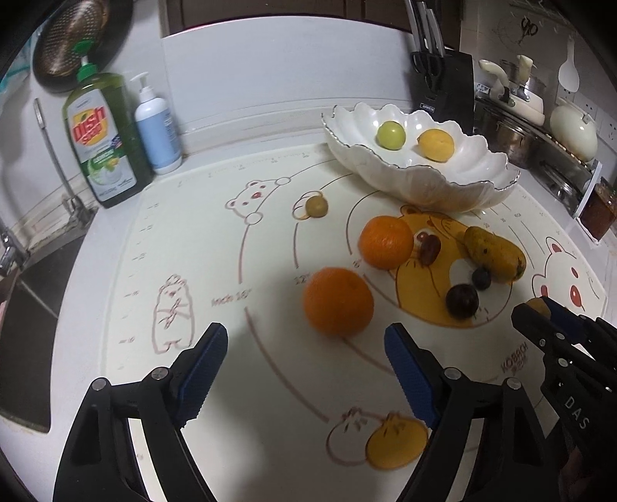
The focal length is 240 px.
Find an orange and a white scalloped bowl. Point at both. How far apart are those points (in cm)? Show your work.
Orange: at (337, 300), depth ≈ 13.6 cm
White scalloped bowl: at (399, 168), depth ≈ 19.2 cm
Offset across the image ≈ 12.7 cm
Depth offset = 19.2 - 13.6 = 5.6 cm
Distance = √(offset across the image² + depth offset²) = √(12.7² + 5.6²) = 13.9 cm
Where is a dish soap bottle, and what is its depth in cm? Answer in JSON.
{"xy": [120, 147], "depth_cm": 24.2}
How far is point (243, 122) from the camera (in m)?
0.380
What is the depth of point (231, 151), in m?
0.372
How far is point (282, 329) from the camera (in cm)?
16.6
